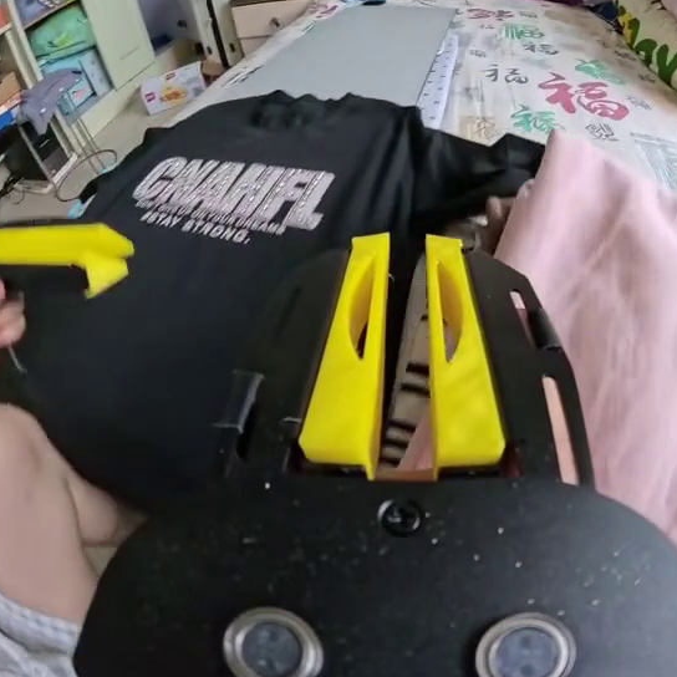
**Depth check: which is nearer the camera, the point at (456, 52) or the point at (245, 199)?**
point at (245, 199)

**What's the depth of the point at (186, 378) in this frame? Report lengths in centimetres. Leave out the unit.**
39.1

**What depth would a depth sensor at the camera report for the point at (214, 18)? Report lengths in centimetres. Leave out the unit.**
150.7

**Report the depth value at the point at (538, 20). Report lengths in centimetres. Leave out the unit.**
81.9

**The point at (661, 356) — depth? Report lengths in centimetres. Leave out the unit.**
17.2

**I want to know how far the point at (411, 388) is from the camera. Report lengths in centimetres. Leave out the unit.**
35.9

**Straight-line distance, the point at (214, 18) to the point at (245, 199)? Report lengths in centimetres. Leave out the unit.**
207.6

